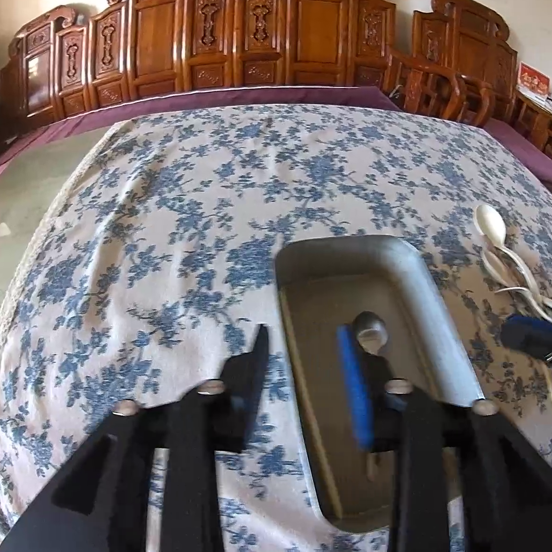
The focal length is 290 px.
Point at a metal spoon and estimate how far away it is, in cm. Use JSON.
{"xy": [370, 326], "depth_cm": 23.8}
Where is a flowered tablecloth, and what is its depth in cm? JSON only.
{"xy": [164, 246], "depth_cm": 28.6}
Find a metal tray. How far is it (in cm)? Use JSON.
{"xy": [405, 251], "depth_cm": 24.2}
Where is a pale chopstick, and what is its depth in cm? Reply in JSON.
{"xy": [306, 392], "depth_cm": 20.0}
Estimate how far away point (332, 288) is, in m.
0.264
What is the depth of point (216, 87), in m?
1.045
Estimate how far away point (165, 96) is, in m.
0.976
